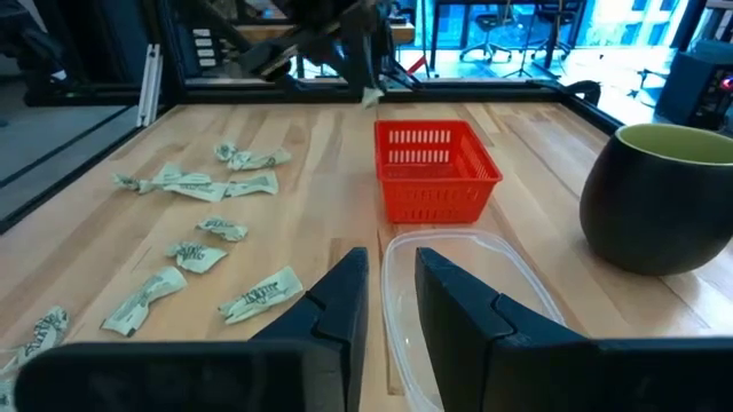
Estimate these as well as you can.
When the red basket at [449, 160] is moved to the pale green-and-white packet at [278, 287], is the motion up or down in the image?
down
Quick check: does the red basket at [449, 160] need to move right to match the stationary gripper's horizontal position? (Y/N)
N
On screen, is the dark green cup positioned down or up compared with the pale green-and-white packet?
up
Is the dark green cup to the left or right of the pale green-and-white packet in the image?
right
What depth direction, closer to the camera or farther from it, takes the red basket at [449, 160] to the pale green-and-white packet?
closer
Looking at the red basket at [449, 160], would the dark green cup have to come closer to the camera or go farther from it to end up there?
farther
